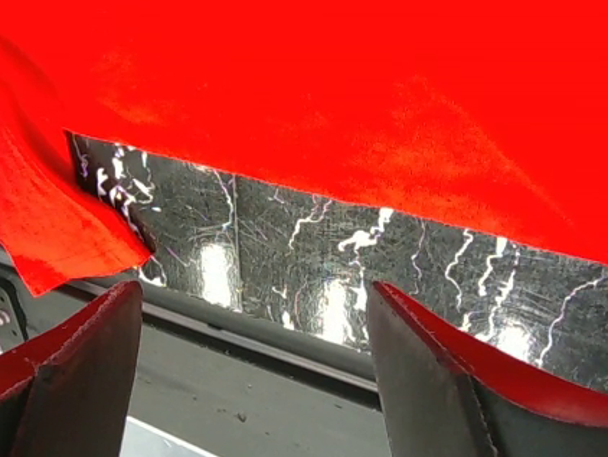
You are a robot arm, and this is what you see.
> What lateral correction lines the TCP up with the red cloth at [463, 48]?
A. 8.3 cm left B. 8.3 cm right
B
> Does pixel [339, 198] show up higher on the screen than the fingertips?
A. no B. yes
B
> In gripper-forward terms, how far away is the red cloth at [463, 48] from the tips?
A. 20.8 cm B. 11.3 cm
B
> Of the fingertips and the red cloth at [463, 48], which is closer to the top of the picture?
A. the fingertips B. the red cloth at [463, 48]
B
